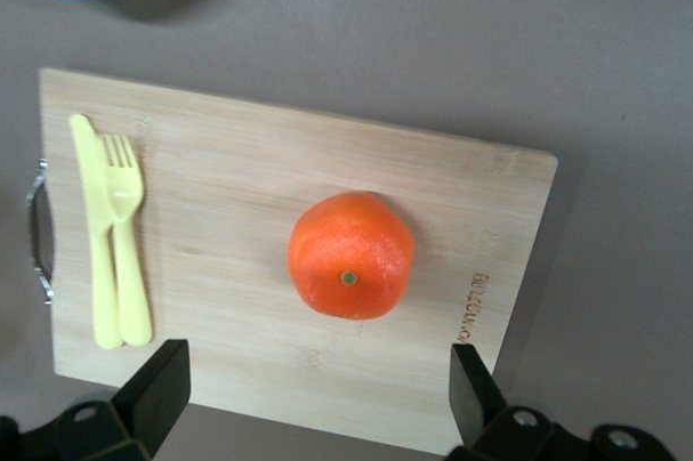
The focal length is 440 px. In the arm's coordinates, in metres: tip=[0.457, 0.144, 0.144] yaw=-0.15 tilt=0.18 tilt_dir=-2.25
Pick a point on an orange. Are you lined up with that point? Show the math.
Orange: at (351, 247)
Spot straight below the gripper: (343, 276)
Error right in the picture ≈ 0.005 m
Error up in the picture ≈ 0.017 m
Picture right, in the arm's axes = (cos(yaw), sin(yaw)) = (cos(-0.15), sin(-0.15)) = (0.989, -0.149)
Picture up, in the arm's axes = (-sin(yaw), cos(yaw)) = (0.149, 0.989)
Move = error right · picture right + error up · picture up = 0.005 · (0.989, -0.149) + 0.017 · (0.149, 0.989) = (0.007, 0.016) m
Goal = tip + move = (0.457, 0.144) + (0.007, 0.016) = (0.464, 0.160) m
Distance to move = √(0.007² + 0.016²) = 0.017 m
Lined up (within 0.02 m)? 0.017 < 0.02, so yes
